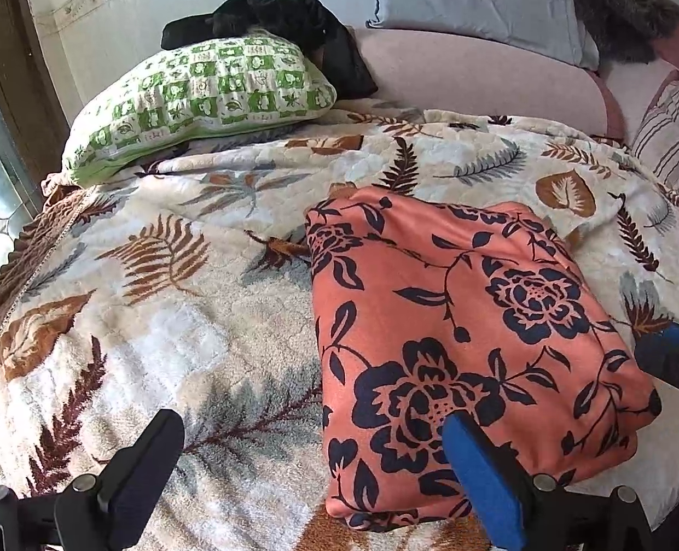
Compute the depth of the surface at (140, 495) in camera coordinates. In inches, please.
2.5 inches
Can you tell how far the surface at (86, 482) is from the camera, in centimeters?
5.5 centimeters
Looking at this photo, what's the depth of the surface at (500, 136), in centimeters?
56.4 centimeters
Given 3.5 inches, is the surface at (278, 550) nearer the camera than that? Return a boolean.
False
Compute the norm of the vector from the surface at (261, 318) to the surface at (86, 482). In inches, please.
8.2 inches
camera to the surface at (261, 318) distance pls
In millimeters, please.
264 millimeters
